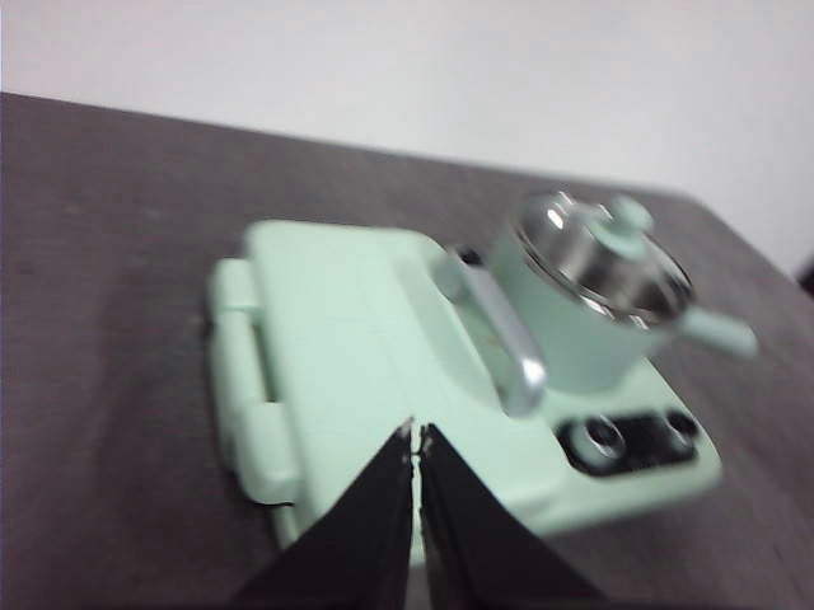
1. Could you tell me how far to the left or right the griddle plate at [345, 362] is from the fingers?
43 mm to the left
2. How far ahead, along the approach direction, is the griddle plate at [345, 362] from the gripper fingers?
203 mm
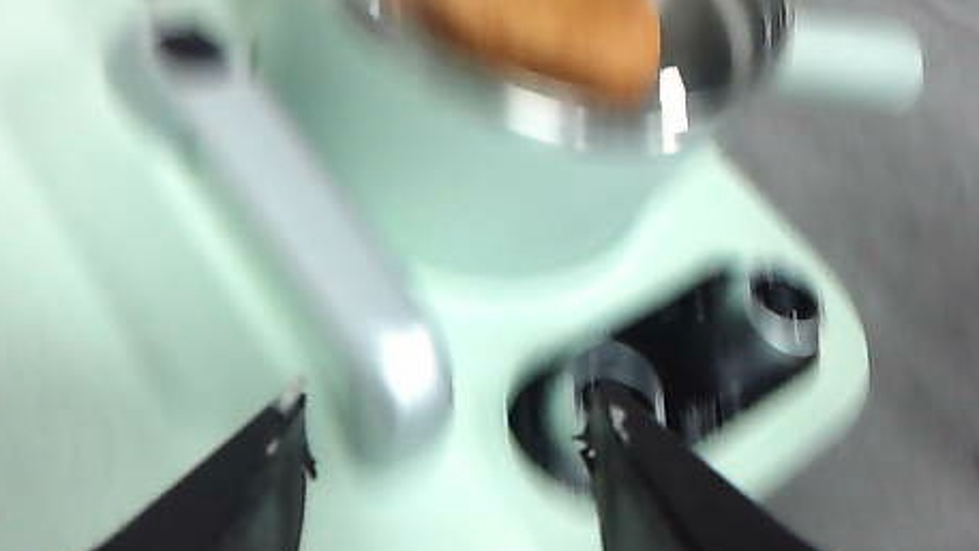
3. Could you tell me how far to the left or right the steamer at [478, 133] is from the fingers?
7 mm to the right
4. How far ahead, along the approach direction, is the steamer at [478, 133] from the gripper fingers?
129 mm
